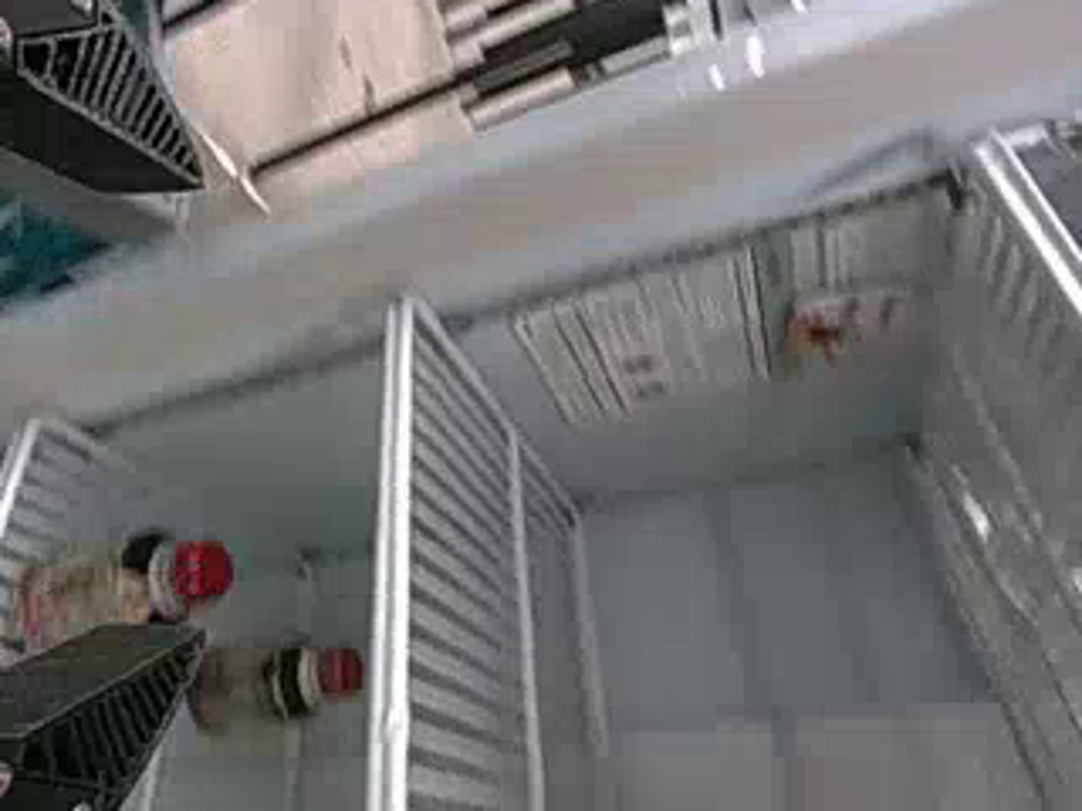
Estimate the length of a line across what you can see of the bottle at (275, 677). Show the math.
Actual span ≈ 4.6 cm
Edges: (275, 650), (275, 718)
Span in pixels = 718 − 650 = 68 px
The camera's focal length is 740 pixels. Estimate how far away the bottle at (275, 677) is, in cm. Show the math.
Depth = focal length × actual span / span in pixels = 740 × 4.6 / 68 = 50.1 cm
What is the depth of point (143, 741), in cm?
14.8
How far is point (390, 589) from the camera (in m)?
0.31
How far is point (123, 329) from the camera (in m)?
0.43
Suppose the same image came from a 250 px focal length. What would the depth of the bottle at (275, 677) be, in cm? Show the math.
Depth = focal length × actual span / span in pixels = 250 × 4.6 / 68 = 16.9 cm
